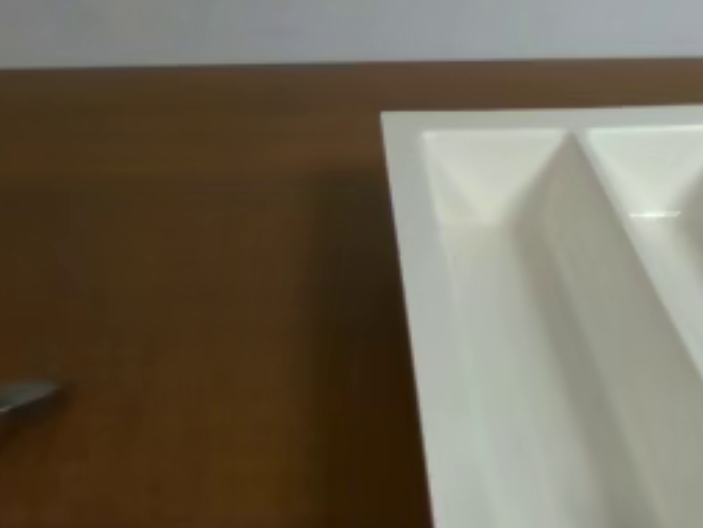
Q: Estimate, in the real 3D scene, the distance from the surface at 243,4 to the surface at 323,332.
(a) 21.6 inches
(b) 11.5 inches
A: b
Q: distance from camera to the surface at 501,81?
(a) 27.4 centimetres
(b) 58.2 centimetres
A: b
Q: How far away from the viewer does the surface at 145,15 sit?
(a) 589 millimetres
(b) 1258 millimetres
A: a
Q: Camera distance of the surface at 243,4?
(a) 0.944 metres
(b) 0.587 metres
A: b
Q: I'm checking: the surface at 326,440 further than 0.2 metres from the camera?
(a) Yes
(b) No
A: a
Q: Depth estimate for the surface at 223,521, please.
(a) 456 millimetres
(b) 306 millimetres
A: b
